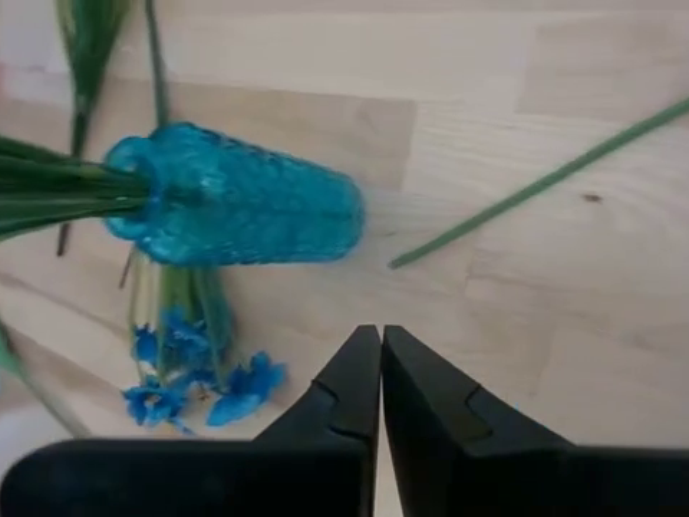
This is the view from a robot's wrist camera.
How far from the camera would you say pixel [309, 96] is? About 275mm.
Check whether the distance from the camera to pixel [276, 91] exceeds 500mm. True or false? false
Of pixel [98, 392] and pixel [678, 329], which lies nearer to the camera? Pixel [678, 329] is nearer.
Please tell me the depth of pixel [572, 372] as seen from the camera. Maybe 213mm.
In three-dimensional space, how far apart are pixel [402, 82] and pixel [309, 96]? My estimate is 58mm.
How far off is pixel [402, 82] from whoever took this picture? Its depth is about 249mm.
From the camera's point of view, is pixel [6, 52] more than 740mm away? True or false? false
